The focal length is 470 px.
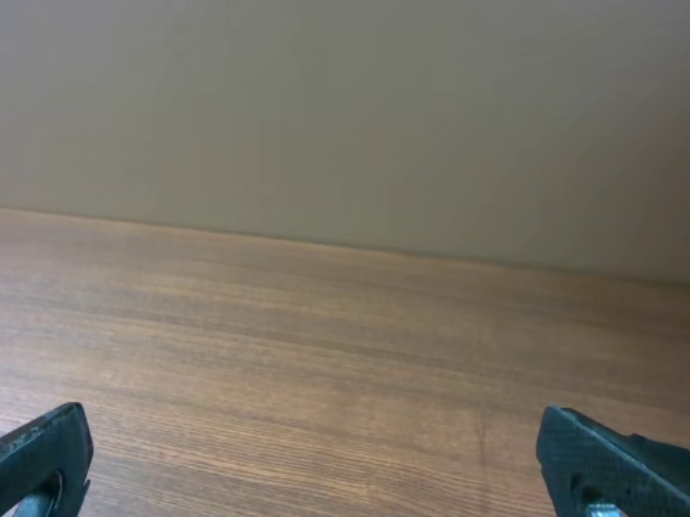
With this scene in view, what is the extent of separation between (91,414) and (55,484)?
294 mm

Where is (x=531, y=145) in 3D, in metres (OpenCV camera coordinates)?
(0.213, -0.130, 0.542)

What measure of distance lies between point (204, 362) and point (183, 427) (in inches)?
2.87

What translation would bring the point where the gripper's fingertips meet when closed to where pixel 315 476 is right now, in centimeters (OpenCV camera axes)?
(-1.5, 10.6, 20.6)

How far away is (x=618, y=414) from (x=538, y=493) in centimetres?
12.1

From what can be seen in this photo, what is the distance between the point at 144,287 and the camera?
498 mm

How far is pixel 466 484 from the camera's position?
0.305 m

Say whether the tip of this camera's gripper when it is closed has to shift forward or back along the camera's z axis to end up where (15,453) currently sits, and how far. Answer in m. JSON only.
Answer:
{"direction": "back", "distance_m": 0.026}

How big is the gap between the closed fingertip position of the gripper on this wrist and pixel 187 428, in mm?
271

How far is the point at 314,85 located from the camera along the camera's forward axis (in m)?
0.542

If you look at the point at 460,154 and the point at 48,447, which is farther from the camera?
the point at 460,154

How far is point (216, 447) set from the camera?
315 millimetres

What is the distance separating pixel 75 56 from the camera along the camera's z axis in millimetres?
562

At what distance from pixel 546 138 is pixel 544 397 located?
298mm

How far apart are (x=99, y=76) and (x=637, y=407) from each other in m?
0.674

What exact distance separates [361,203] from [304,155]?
0.310 ft

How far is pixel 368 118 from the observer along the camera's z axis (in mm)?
552

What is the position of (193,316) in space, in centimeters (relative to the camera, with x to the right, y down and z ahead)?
(-15.1, 5.8, 45.6)

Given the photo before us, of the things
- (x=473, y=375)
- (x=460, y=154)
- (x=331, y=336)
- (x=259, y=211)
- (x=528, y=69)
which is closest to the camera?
(x=473, y=375)

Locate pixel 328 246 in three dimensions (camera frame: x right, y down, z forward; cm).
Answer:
(-2.3, -1.7, 63.0)

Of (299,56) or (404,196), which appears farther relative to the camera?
(404,196)

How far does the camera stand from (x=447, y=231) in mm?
605

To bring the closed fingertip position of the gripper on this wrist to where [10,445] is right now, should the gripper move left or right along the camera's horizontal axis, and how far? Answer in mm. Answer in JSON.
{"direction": "left", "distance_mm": 47}

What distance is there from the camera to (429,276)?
0.570 metres

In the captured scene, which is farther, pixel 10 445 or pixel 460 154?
pixel 460 154

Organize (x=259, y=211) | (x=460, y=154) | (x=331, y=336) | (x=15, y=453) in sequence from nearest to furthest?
(x=15, y=453) < (x=331, y=336) < (x=460, y=154) < (x=259, y=211)

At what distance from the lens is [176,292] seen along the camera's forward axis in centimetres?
49.3
